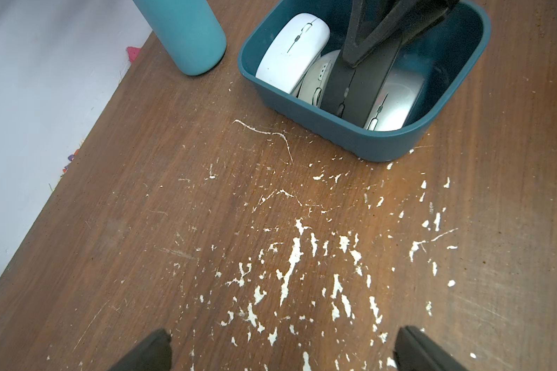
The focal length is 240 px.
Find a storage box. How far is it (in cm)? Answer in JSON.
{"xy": [442, 55], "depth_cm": 26.4}
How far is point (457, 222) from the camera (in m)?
0.220
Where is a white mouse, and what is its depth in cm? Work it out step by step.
Location: (297, 45)
Edge pixels: (274, 39), (312, 62)
Span in the image = sqrt((312 - 274)**2 + (62 - 39)**2) = 44 px
True span ~ 5.8 cm
Distance = focal length * true span / span in the image = 240 * 5.8 / 44 = 31.6 cm
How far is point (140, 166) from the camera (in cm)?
38.5
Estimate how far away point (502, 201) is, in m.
0.215
